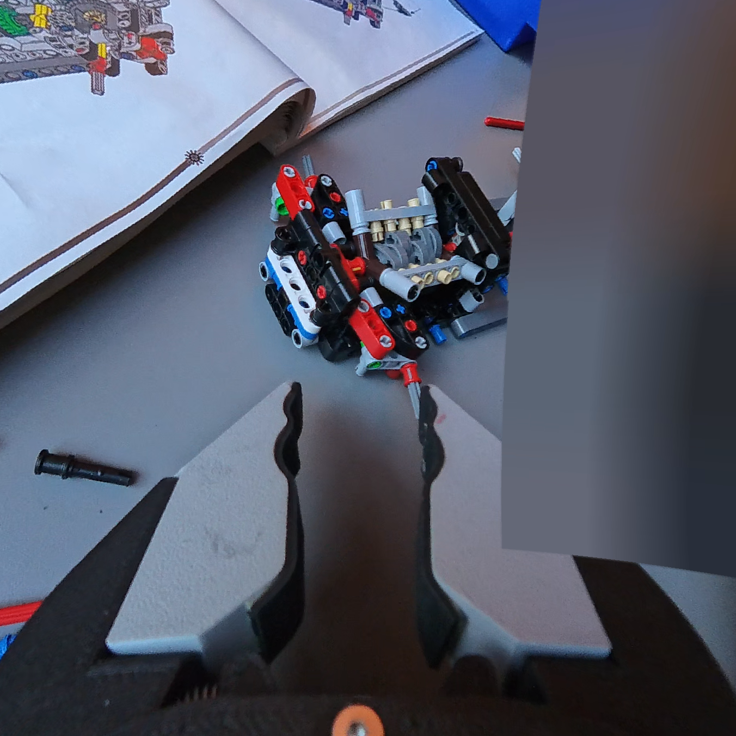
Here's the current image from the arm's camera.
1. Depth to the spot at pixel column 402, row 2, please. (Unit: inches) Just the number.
14.1
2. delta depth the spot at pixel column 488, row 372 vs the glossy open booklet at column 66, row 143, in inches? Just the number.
2.6
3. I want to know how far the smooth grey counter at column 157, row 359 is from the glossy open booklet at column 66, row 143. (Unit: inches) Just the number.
3.0
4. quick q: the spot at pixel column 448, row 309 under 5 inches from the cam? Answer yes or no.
No.
